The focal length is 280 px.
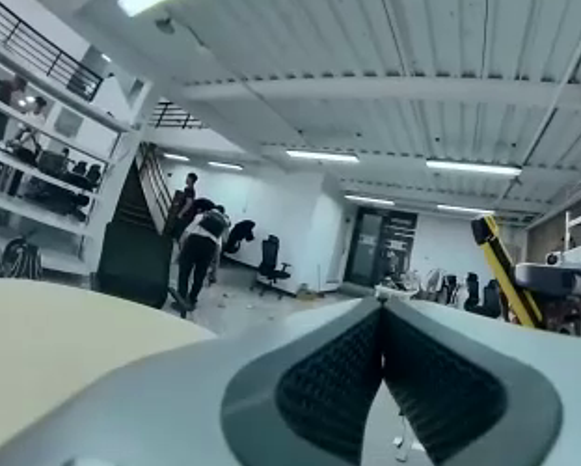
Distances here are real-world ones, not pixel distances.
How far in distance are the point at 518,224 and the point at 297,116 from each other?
178.37 inches

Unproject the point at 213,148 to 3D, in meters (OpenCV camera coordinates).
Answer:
(-1.612, -1.641, 5.673)

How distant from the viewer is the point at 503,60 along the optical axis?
1469mm

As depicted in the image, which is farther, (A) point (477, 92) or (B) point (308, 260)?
(B) point (308, 260)

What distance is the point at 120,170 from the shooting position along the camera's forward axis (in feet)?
11.68

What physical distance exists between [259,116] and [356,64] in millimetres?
2289

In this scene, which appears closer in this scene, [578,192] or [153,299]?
[153,299]

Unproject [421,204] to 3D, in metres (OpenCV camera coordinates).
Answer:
(2.354, -0.457, 4.728)

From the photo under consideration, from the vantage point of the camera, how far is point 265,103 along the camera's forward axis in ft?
11.98

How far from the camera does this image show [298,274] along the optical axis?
5576 millimetres

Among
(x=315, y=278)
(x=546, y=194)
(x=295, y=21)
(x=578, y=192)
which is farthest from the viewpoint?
(x=315, y=278)

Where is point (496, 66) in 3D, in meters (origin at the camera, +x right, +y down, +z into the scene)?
(1.605, -1.296, 1.558)

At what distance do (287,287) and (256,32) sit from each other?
14.918 feet

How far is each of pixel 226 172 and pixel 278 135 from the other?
199.0 cm

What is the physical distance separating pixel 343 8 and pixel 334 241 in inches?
180.58

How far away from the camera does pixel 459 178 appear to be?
3990mm

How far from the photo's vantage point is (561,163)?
2.61m

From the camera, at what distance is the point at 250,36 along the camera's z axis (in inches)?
93.00

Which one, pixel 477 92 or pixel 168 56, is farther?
pixel 168 56

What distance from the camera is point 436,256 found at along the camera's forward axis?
4.87m

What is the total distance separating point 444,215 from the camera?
478.0cm

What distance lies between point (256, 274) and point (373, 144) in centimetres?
373.2

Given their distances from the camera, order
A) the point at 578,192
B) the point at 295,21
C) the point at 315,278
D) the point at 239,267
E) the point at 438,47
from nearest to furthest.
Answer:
the point at 438,47 < the point at 295,21 < the point at 578,192 < the point at 315,278 < the point at 239,267
